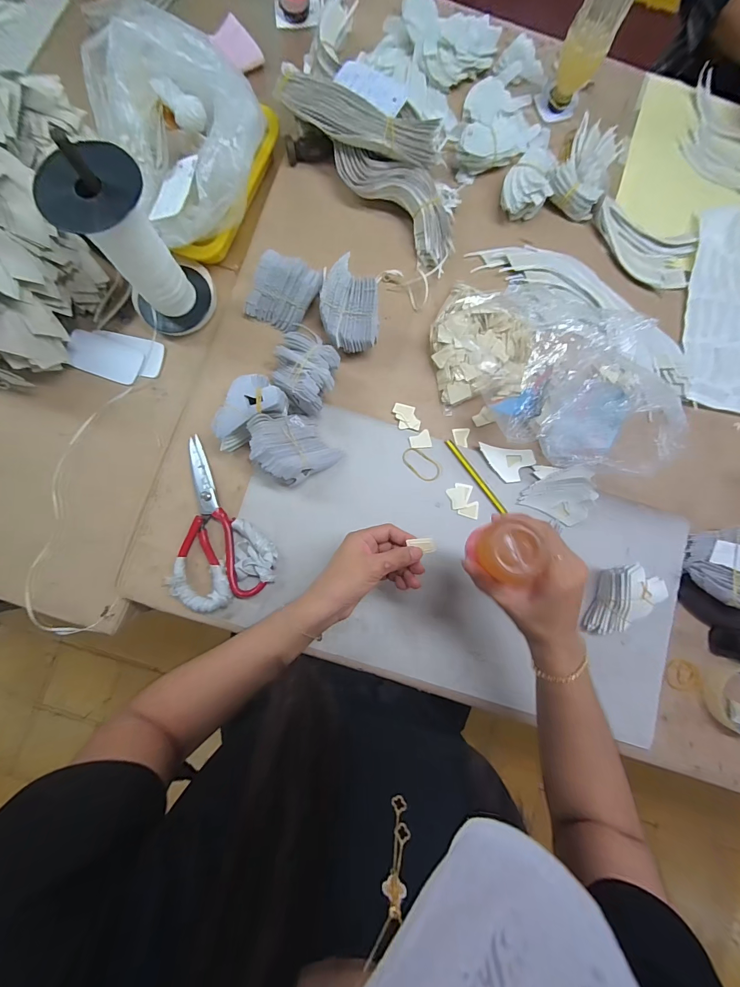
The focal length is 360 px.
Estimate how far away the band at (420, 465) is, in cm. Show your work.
Edges: (404, 450), (438, 478)
Real span ≈ 5.8 cm
Apparent span = sqrt((438 - 404)^2 + (478 - 450)^2) = 44 px
Depth = focal length * real span / apparent span = 360 * 5.8 / 44 = 47.5 cm
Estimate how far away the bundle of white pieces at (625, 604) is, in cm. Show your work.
Edges: (590, 597), (668, 597)
Real span ≈ 9.7 cm
Apparent span = 668 - 590 = 78 px
Depth = focal length * real span / apparent span = 360 * 9.7 / 78 = 44.8 cm
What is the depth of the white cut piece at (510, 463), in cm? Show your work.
Edges: (480, 452), (535, 460)
Real span ≈ 7.5 cm
Apparent span = sqrt((535 - 480)^2 + (460 - 452)^2) = 56 px
Depth = focal length * real span / apparent span = 360 * 7.5 / 56 = 48.2 cm
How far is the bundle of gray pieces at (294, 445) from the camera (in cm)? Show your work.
Edges: (249, 453), (341, 453)
Real span ≈ 11.4 cm
Apparent span = 341 - 249 = 92 px
Depth = focal length * real span / apparent span = 360 * 11.4 / 92 = 44.6 cm
